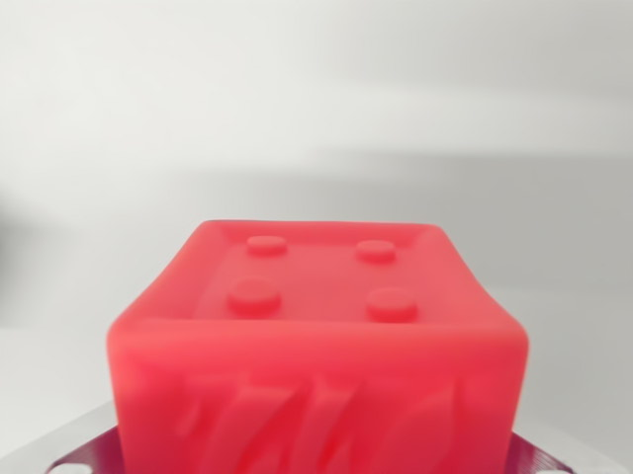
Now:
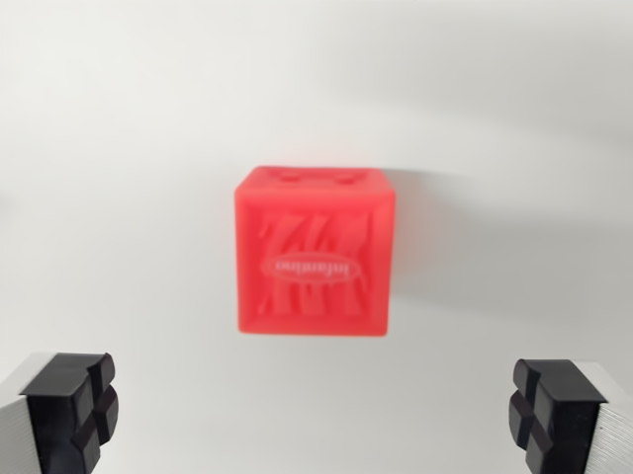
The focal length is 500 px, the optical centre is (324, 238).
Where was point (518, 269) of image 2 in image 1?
[614, 245]
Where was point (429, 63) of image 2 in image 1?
[502, 38]
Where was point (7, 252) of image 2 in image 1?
[81, 286]
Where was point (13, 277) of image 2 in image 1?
[89, 311]
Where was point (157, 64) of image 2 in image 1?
[217, 75]
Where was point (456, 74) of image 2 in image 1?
[532, 46]
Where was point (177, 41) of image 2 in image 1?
[235, 49]
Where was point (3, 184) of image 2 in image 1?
[71, 217]
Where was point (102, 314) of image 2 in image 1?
hidden
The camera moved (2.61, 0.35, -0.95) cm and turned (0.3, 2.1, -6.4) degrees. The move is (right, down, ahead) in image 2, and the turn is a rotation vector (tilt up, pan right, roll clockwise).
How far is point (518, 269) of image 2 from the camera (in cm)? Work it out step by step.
Same point in image 1: (614, 245)
Lens distortion: small
With the camera's turn undone = (614, 245) rotated by (-0.3, -2.1, 6.4) degrees = (587, 278)
Parallax in x = 587 − 518 = 69 px
Pixels from centre = 587 − 324 = 263 px
Depth = (focal length × move right − pixels from centre × move ahead) ÷ parallax = (500 × 2.61 − 263 × (-0.95)) ÷ 69 = (1305 − (-249.85)) ÷ 69 = 1554.85 ÷ 69 = 22.5 cm
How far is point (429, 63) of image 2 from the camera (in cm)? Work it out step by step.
Same point in image 1: (502, 38)
Lens distortion: small
With the camera's turn undone = (502, 38) rotated by (-0.3, -2.1, 6.4) degrees = (502, 63)
Parallax in x = 502 − 429 = 73 px
Pixels from centre = 502 − 324 = 178 px
Depth = (focal length × move right − pixels from centre × move ahead) ÷ parallax = (500 × 2.61 − 178 × (-0.95)) ÷ 73 = (1305 − (-169.1)) ÷ 73 = 1474.1 ÷ 73 = 20.2 cm
